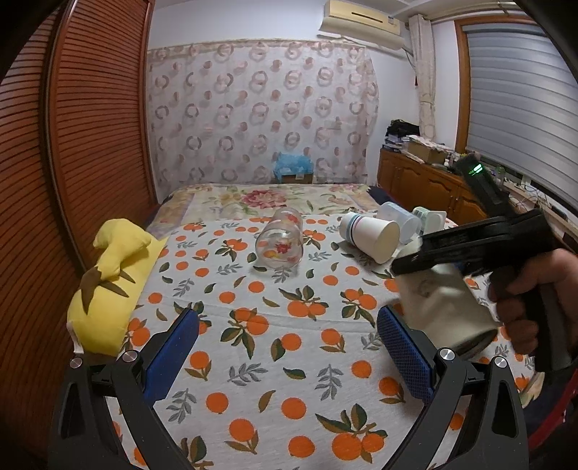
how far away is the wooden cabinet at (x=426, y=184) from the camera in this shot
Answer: 156.0 cm
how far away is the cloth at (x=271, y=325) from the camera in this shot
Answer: 23.5 cm
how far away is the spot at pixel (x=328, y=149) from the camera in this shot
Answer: 210.0 cm
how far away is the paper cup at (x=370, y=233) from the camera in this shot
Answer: 31.4 cm
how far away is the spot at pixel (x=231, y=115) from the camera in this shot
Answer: 179.4 cm
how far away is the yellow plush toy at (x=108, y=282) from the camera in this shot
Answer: 36.9 cm
